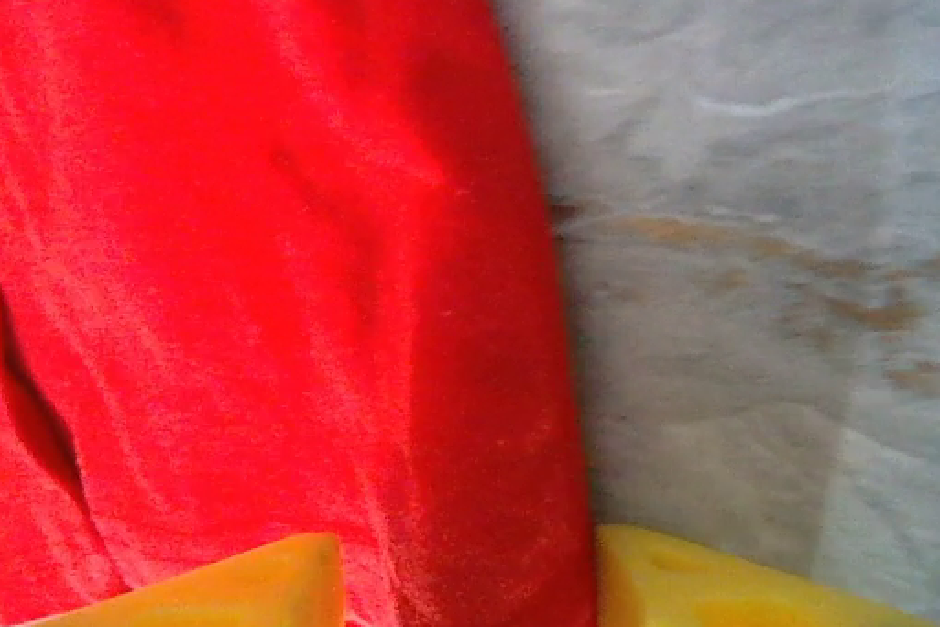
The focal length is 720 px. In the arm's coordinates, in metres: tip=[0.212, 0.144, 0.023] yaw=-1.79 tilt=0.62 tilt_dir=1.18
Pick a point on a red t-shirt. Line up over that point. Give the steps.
Red t-shirt: at (200, 182)
Where the gripper would land: (466, 563)
Offset right in the image ~ -0.049 m
Offset up in the image ~ 0.045 m
Image right, in the arm's axes = (cos(yaw), sin(yaw)) = (cos(-1.79), sin(-1.79)) = (-0.217, -0.976)
Image up, in the arm's axes = (-sin(yaw), cos(yaw)) = (0.976, -0.217)
Move = offset right * image right + offset up * image up = -0.049 * (-0.217, -0.976) + 0.045 * (0.976, -0.217) = (0.055, 0.038) m
Goal = tip + move = (0.212, 0.144) + (0.055, 0.038) = (0.267, 0.182) m
Length of the move = sqrt(0.055**2 + 0.038**2) = 0.067 m
Already lined up (within 0.02 m)? 0.067 >= 0.02, so no
